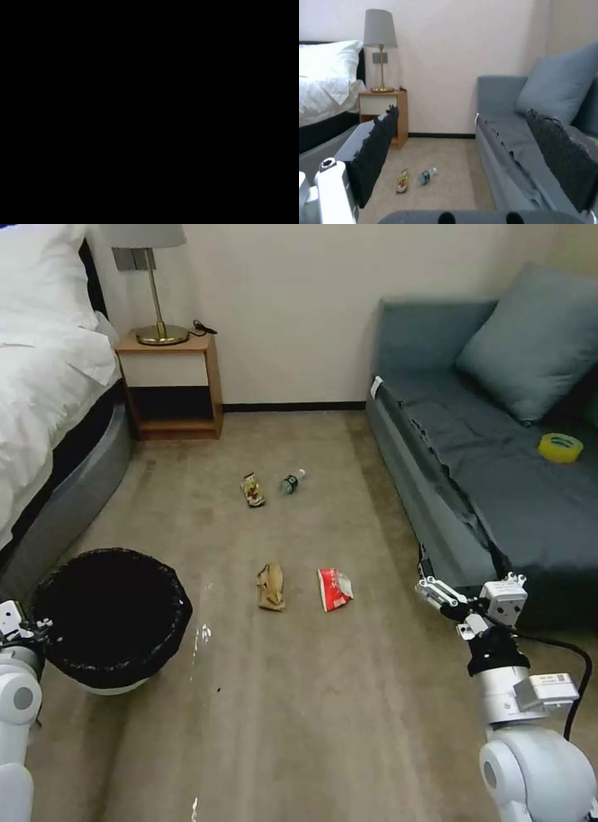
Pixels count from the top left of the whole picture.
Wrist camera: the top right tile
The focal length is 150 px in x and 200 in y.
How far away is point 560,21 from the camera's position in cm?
147.8

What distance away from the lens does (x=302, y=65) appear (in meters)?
1.40

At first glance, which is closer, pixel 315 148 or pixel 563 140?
pixel 563 140

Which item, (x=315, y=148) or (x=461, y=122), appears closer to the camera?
(x=315, y=148)

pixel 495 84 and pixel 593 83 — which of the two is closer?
pixel 593 83

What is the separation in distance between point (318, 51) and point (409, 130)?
1.10 metres

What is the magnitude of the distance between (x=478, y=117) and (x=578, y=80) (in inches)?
28.73

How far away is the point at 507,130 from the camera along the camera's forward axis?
0.97m

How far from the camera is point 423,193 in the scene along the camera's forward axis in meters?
0.99

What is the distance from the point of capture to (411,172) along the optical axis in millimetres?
1203

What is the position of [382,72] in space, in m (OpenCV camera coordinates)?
(-0.691, -0.311, 1.563)

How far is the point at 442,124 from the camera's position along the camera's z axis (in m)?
1.82

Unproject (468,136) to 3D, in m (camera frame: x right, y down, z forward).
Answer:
(0.236, 0.225, 1.838)

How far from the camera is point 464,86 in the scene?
5.759 ft

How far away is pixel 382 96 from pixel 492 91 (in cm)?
110.4

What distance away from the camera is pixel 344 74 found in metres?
1.46

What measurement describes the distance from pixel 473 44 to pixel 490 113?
63.2 cm
